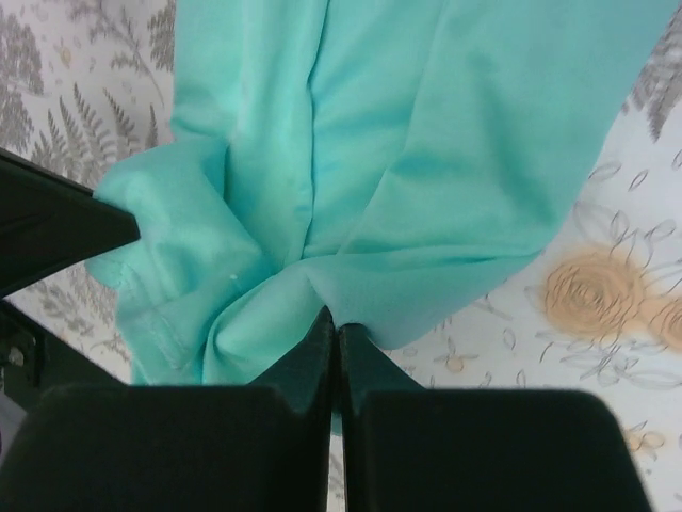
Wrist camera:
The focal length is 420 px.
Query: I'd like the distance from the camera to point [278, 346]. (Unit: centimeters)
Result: about 17.0 centimetres
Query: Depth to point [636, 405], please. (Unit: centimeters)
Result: about 20.0 centimetres
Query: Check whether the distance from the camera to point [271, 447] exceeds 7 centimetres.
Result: no
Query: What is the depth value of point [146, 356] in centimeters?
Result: about 18.1 centimetres
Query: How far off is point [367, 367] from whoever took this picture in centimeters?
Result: about 9.0 centimetres
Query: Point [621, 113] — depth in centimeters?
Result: about 17.3 centimetres
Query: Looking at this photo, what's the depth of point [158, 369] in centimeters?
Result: about 18.1 centimetres
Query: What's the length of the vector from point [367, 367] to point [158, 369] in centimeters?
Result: about 12.7 centimetres
